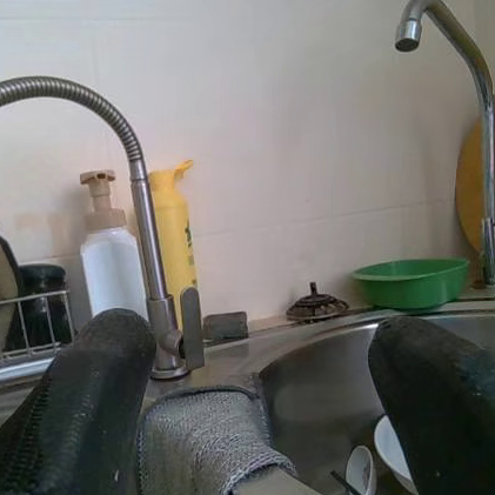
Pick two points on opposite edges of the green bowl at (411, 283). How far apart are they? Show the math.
True size ≈ 12.1 cm
Endpoints: (360, 283), (465, 283)
Apparent size = 465 − 360 = 105 px
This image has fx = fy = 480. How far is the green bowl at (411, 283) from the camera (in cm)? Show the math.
Distance = focal length × true size ÷ apparent size = 480 × 12.1 ÷ 105 = 55.3 cm
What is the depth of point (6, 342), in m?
0.439
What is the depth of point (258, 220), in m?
0.594
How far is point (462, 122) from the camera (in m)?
0.702
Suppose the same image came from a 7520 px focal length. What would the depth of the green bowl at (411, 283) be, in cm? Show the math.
Distance = focal length × true size ÷ apparent size = 7520 × 12.1 ÷ 105 = 866.6 cm
